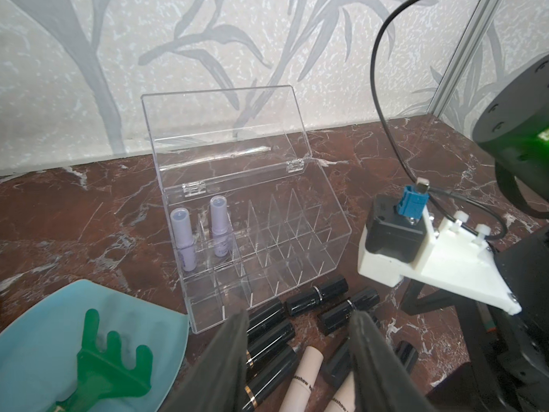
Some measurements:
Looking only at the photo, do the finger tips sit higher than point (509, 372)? Yes
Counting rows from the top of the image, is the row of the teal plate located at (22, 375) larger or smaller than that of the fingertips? Larger
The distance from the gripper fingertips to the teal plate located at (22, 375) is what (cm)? Roughly 26.8 cm
